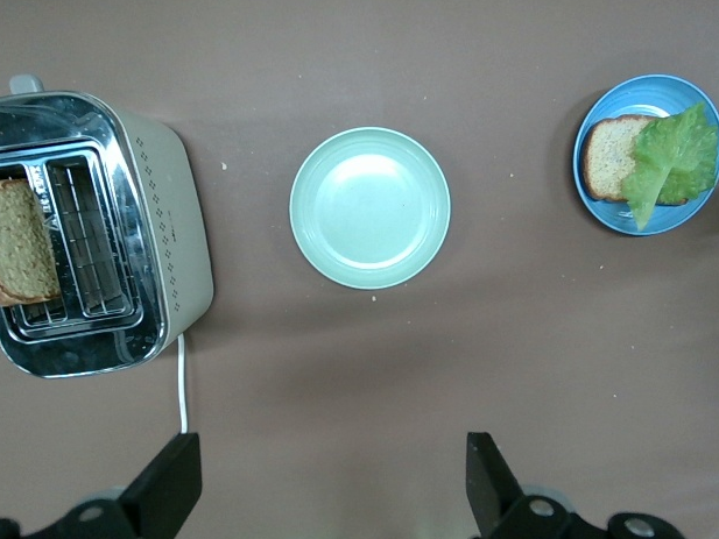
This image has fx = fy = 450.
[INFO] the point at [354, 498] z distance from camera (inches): 25
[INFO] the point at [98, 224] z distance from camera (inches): 16
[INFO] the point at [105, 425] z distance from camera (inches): 24
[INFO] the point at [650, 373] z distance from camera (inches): 25
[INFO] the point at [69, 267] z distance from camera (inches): 16
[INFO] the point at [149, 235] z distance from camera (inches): 16
